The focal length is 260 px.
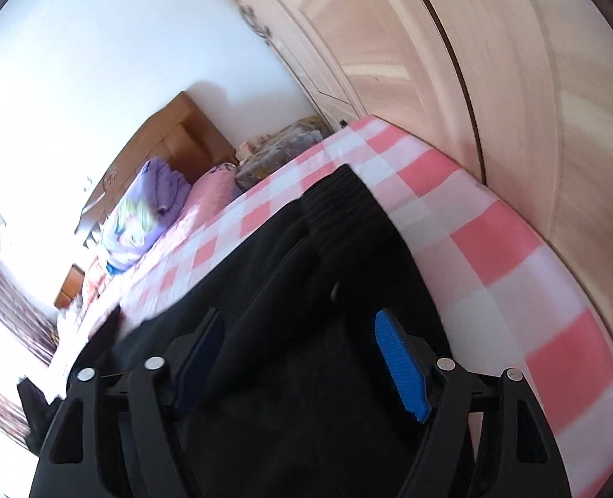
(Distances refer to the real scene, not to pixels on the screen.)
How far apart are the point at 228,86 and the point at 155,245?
3.595 feet

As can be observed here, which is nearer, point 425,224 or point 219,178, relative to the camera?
point 425,224

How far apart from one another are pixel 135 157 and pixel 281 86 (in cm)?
115.6

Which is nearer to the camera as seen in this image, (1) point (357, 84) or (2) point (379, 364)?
(2) point (379, 364)

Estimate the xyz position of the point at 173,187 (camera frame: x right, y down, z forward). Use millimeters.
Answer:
(-798, -366, 1349)

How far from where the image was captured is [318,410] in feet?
0.476

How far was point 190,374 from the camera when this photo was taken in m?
0.071

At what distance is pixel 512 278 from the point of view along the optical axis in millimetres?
129

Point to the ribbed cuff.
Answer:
(340, 205)

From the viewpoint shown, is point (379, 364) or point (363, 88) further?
point (363, 88)

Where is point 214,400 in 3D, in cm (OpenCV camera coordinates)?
(-8.1, 13.4, 18.5)

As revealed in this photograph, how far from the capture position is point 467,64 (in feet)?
0.348

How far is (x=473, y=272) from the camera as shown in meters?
0.152

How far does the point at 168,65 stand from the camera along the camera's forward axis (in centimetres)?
117.5

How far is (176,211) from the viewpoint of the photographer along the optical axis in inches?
50.69

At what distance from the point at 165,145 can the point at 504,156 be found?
1.806m

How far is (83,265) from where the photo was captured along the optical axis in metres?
2.110

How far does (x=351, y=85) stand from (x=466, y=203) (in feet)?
1.148
